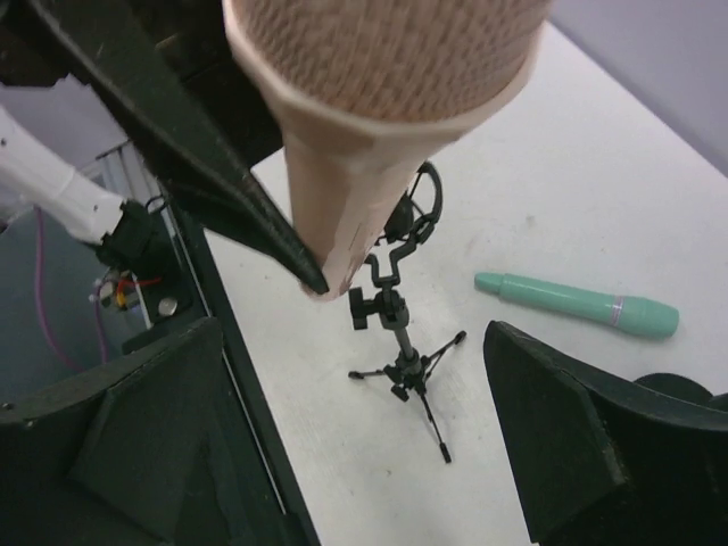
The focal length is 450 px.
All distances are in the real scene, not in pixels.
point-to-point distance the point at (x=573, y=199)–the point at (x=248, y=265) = 48.9 centimeters
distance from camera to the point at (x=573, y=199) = 63.6 centimeters
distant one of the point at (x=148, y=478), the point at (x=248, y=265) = The point at (x=248, y=265)
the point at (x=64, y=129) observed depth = 77.6 centimeters
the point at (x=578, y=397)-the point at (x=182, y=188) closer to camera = The point at (x=578, y=397)
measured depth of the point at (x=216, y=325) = 14.2 centimeters
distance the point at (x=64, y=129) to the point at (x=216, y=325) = 83.6 centimeters
